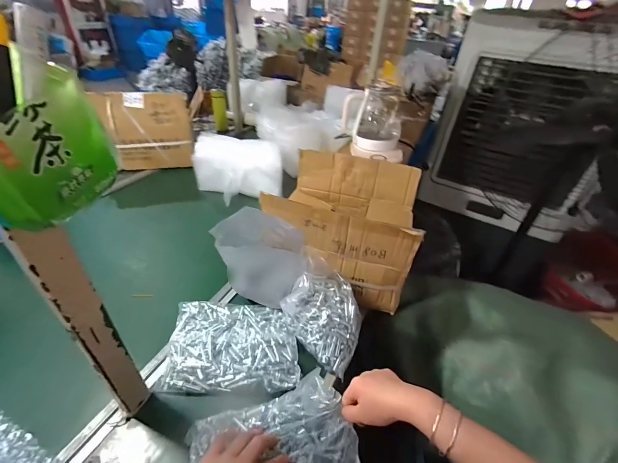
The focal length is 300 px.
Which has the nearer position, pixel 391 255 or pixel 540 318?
pixel 391 255

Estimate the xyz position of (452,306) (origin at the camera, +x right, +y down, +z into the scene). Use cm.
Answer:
(40.1, 20.9, 83.2)

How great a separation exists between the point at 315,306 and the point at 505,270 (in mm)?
1275

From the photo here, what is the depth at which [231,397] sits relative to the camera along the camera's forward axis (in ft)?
1.775

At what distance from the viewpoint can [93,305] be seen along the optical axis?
14.33 inches

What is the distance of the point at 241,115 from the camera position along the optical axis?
63.29 inches

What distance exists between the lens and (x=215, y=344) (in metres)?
0.562

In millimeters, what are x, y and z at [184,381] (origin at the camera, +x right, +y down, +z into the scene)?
(-219, 264, 523)

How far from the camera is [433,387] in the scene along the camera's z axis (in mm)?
824

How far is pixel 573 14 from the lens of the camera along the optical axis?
120.7 centimetres

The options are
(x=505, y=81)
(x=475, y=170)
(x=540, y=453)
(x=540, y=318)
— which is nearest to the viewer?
(x=540, y=453)

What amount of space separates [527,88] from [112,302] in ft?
5.594

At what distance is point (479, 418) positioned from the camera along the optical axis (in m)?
0.706

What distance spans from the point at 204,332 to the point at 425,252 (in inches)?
45.90

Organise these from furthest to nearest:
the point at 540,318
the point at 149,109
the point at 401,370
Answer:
the point at 149,109 → the point at 401,370 → the point at 540,318

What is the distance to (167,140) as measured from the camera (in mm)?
1138

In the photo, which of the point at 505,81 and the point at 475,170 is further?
the point at 475,170

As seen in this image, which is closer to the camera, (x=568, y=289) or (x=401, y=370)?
(x=401, y=370)

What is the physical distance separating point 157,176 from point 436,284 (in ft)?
3.572

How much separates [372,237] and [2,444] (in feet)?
2.143

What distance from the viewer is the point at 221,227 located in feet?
1.916

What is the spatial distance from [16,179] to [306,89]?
1867mm

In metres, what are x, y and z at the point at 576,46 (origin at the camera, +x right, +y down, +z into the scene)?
(0.766, -0.528, 0.852)
